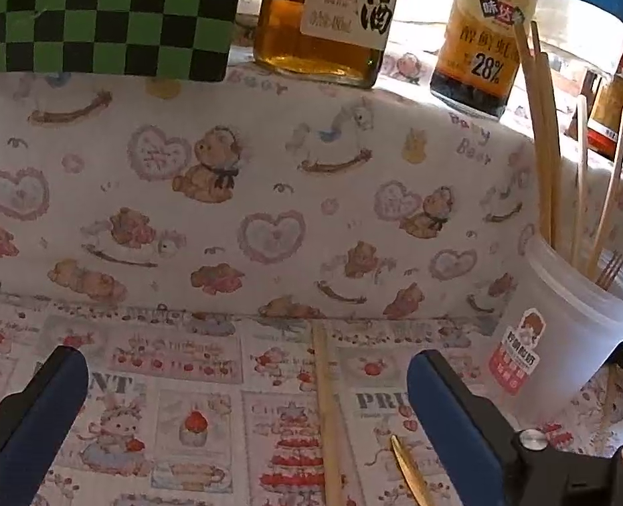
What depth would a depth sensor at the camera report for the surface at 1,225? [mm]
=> About 169 mm from the camera.
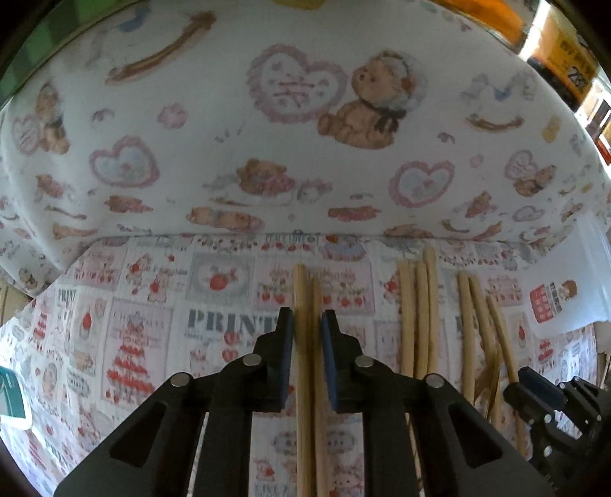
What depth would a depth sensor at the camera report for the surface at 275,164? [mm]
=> About 85 mm from the camera.
